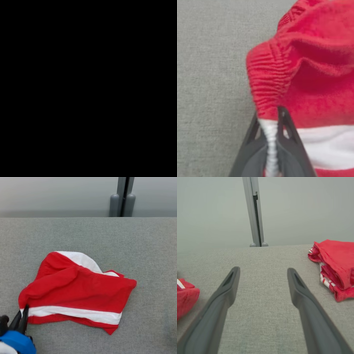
What's the z-distance of the point at (195, 107) from the camera?
16.0 cm
The point at (186, 23) and the point at (207, 84): distance?
11.2 cm
Can you tell how far the point at (205, 149) is from the camera?
13.7 cm
